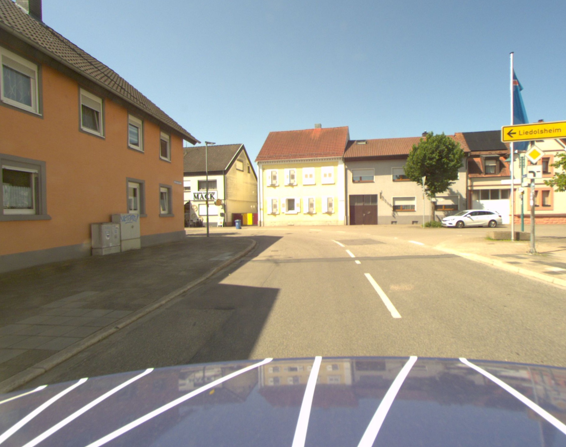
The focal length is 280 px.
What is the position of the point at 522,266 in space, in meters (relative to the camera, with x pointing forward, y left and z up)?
(6.96, -6.64, -1.19)

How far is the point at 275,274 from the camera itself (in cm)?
788

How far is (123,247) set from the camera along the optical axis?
37.4 feet

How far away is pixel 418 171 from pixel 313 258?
1759cm

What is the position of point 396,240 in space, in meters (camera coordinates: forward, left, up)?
(14.60, -6.29, -0.96)

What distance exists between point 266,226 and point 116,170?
2074cm

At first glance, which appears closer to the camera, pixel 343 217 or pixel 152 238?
pixel 152 238

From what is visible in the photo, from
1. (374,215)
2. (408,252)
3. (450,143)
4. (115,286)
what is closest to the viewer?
(115,286)

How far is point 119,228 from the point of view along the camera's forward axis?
36.9 feet

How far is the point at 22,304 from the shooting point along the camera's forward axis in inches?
227

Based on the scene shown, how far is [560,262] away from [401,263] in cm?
427

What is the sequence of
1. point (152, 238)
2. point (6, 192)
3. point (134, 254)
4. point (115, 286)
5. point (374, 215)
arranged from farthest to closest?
point (374, 215)
point (152, 238)
point (134, 254)
point (6, 192)
point (115, 286)

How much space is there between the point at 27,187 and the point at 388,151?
27038mm

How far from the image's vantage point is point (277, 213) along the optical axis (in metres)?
31.3

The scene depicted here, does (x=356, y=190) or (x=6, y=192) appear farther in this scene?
(x=356, y=190)

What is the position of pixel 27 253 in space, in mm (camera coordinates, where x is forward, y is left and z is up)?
(8473, 6646, -775)

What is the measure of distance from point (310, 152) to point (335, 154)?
2.85 m

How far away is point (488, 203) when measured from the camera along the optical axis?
2478 cm

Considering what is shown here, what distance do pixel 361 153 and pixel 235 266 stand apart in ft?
74.7

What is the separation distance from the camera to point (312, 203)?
2988 cm

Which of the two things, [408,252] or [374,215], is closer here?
[408,252]

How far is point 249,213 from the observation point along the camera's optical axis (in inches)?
1328

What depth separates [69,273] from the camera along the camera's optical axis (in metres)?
8.29
